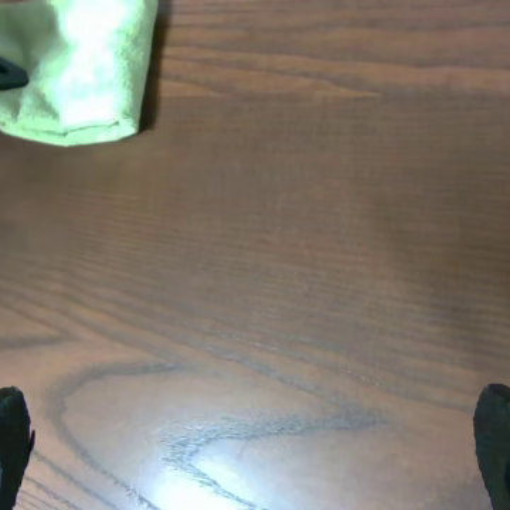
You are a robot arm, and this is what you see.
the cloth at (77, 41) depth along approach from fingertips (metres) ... 0.283
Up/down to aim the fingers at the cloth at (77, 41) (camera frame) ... up
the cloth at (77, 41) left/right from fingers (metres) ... 0.120 to the left
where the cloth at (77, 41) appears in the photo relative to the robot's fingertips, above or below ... above
